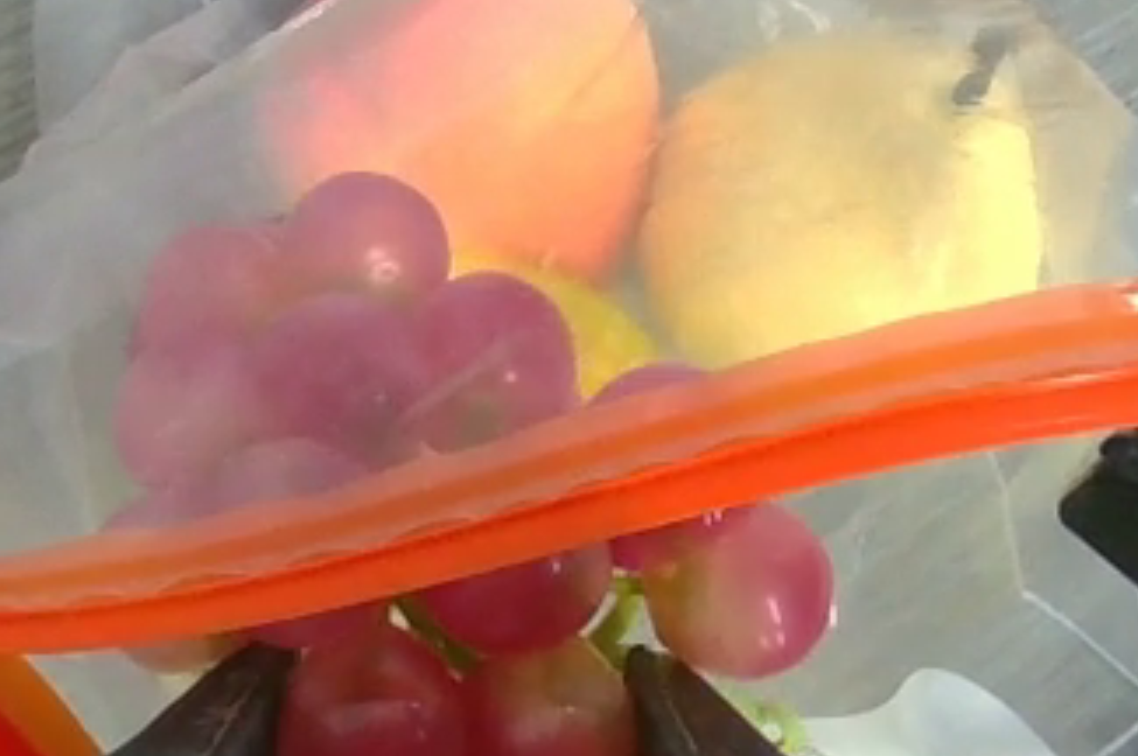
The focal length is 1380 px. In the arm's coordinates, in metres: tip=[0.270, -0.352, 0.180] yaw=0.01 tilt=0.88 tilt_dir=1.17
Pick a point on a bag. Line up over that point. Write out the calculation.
Bag: pixel (386, 313)
Going straight down, the gripper lands at: (456, 669)
Error right in the picture ≈ -0.009 m
Error up in the picture ≈ 0.038 m
Picture right, in the arm's axes = (cos(yaw), sin(yaw)) = (cos(0.01), sin(0.01)) = (1.000, 0.010)
Picture up, in the arm's axes = (-sin(yaw), cos(yaw)) = (-0.010, 1.000)
Move = error right · picture right + error up · picture up = -0.009 · (1.000, 0.010) + 0.038 · (-0.010, 1.000) = (-0.009, 0.038) m
New position = tip + move = (0.270, -0.352) + (-0.009, 0.038) = (0.261, -0.314) m
Distance to move = √((-0.009)² + 0.038²) = 0.039 m
Lined up before the move (within 0.02 m)? 0.039 ≥ 0.02, so no
